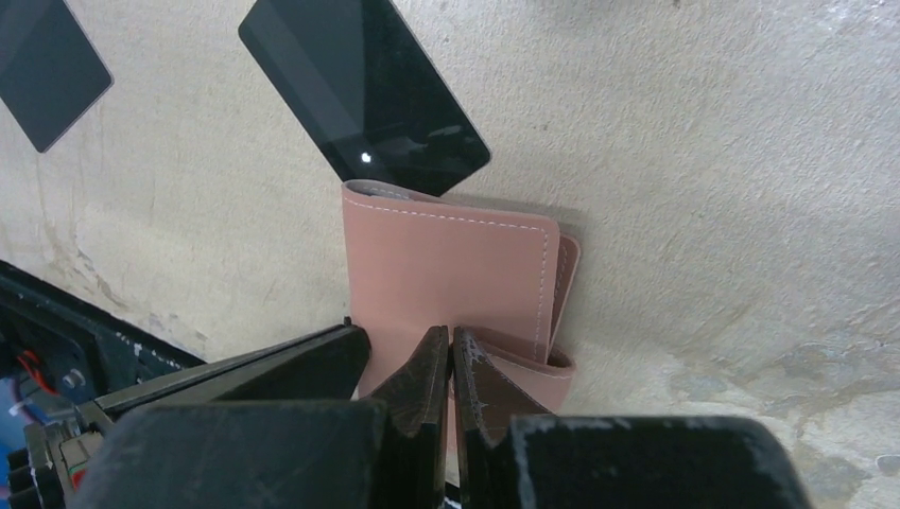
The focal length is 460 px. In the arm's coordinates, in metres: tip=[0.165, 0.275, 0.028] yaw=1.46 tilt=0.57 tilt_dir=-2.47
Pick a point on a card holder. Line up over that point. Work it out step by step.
Card holder: pixel (451, 264)
Spot straight below the gripper: (479, 310)
Offset right in the picture ≈ -0.004 m
Offset up in the picture ≈ 0.024 m
Picture right, in the arm's axes = (cos(yaw), sin(yaw)) = (cos(1.46), sin(1.46)) = (0.111, 0.994)
Picture up, in the arm's axes = (-sin(yaw), cos(yaw)) = (-0.994, 0.111)
Move = offset right · picture right + offset up · picture up = -0.004 · (0.111, 0.994) + 0.024 · (-0.994, 0.111) = (-0.024, -0.001) m
Target = tip + move = (0.165, 0.275) + (-0.024, -0.001) = (0.141, 0.274) m
Length of the move = √((-0.024)² + (-0.001)²) = 0.024 m
Lined up to begin with (within 0.02 m)? 0.024 ≥ 0.02, so no
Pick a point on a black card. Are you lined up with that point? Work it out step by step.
Black card: pixel (335, 50)
Spot straight below the gripper: (479, 310)
Offset right in the picture ≈ -0.048 m
Offset up in the picture ≈ 0.086 m
Picture right, in the arm's axes = (cos(yaw), sin(yaw)) = (cos(1.46), sin(1.46)) = (0.111, 0.994)
Picture up, in the arm's axes = (-sin(yaw), cos(yaw)) = (-0.994, 0.111)
Move = offset right · picture right + offset up · picture up = -0.048 · (0.111, 0.994) + 0.086 · (-0.994, 0.111) = (-0.091, -0.038) m
Target = tip + move = (0.165, 0.275) + (-0.091, -0.038) = (0.074, 0.237) m
Length of the move = √((-0.091)² + (-0.038)²) = 0.099 m
Lined up (within 0.02 m)? 0.099 ≥ 0.02, so no
